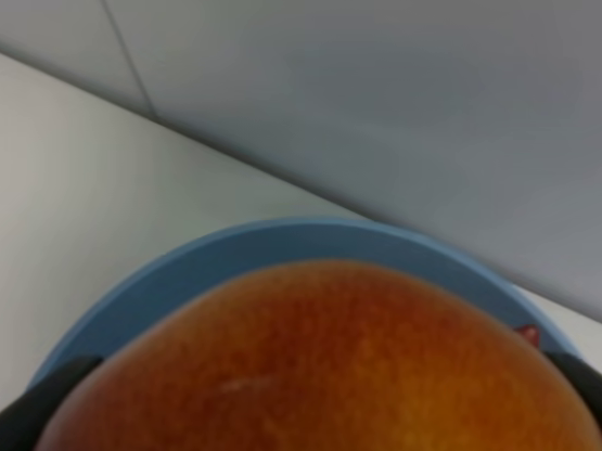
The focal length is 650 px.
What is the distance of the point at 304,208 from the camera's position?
13.98 inches

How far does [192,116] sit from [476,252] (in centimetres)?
15.8

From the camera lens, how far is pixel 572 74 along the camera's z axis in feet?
0.624

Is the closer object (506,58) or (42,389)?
(42,389)

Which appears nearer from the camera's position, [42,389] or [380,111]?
[42,389]

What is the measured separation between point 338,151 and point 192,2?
0.088 m

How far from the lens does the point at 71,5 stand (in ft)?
1.020

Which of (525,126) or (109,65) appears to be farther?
(109,65)

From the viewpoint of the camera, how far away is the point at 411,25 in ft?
0.666

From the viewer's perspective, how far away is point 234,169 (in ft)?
1.216

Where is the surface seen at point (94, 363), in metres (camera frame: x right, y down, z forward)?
(-0.035, 0.024, 0.113)

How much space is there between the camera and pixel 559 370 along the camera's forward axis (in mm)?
109

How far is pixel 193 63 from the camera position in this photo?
11.37 inches

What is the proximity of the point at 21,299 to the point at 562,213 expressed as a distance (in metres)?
0.265

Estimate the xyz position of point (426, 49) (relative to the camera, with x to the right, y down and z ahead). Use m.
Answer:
(0.040, -0.056, 0.209)

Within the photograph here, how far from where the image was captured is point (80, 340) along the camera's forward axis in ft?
0.780

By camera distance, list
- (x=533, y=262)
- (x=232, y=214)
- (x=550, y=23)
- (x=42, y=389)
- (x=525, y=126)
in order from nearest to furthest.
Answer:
(x=42, y=389) < (x=550, y=23) < (x=525, y=126) < (x=533, y=262) < (x=232, y=214)

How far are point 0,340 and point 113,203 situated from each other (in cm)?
9.2

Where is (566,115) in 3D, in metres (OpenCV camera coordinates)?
(0.082, -0.034, 0.205)

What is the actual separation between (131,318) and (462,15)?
15.9 cm

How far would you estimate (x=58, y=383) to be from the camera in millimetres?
103

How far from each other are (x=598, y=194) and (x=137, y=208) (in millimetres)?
236

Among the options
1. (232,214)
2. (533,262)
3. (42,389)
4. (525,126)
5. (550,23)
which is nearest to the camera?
(42,389)
